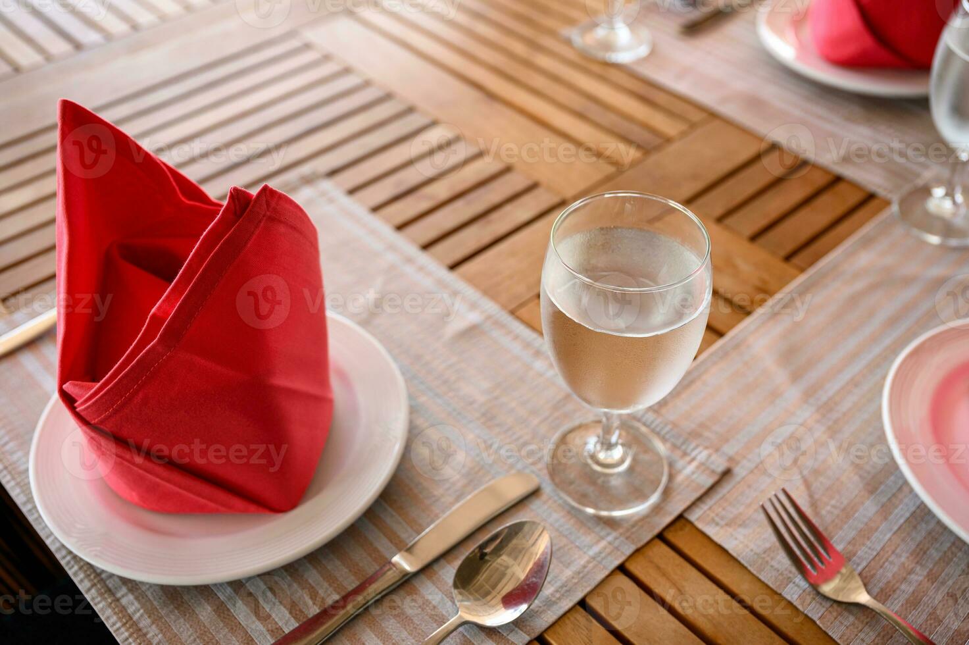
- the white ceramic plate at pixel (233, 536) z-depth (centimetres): 59
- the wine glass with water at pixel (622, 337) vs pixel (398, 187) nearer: wine glass with water at pixel (622, 337)
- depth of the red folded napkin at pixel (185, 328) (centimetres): 53
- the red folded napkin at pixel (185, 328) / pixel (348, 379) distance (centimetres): 14
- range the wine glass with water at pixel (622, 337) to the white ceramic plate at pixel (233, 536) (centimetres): 20
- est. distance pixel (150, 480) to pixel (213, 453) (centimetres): 3
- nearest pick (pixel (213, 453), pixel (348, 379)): pixel (213, 453)
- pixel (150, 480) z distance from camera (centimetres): 58
